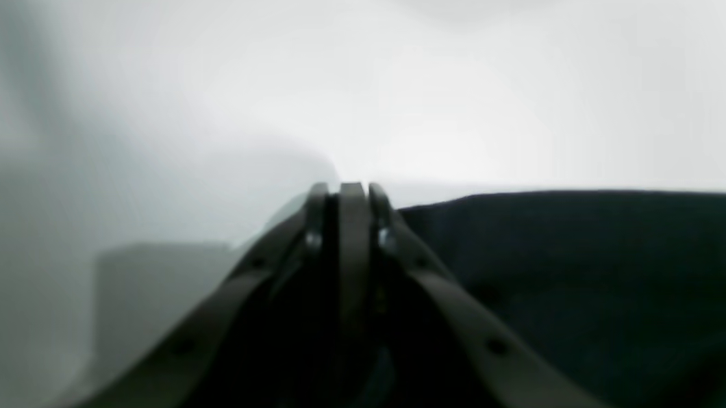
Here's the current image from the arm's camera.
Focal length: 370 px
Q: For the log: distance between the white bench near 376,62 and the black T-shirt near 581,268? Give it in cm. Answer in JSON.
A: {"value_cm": 10.1}
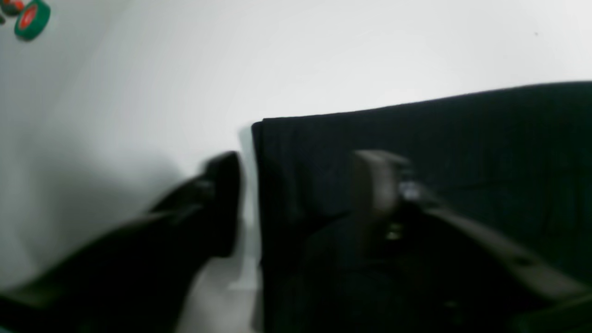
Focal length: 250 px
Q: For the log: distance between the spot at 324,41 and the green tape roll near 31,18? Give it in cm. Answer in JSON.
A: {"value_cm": 35.0}
